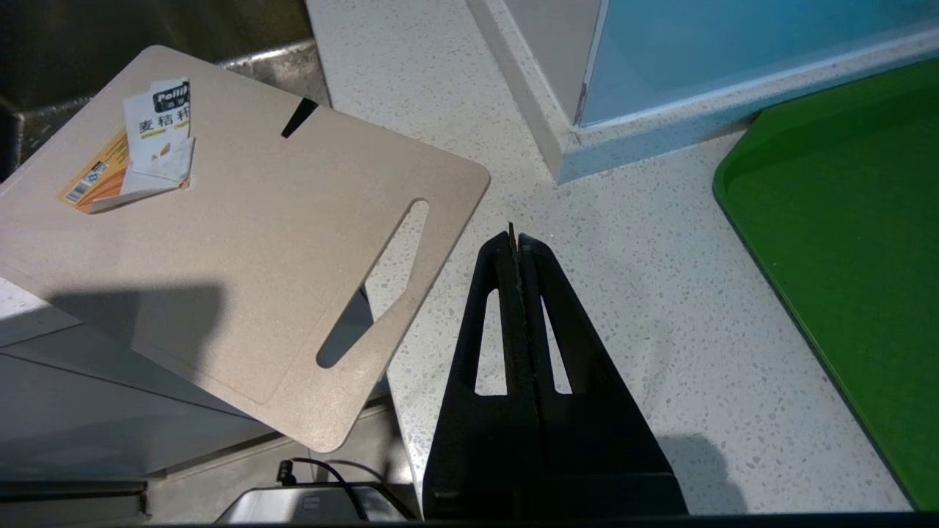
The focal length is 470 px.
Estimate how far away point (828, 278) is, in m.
0.335
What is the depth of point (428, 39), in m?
0.456
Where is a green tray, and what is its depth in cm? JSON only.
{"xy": [826, 178], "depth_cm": 37.4}
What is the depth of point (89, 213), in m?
0.383
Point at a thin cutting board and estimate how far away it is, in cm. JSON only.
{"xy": [213, 272], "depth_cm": 35.7}
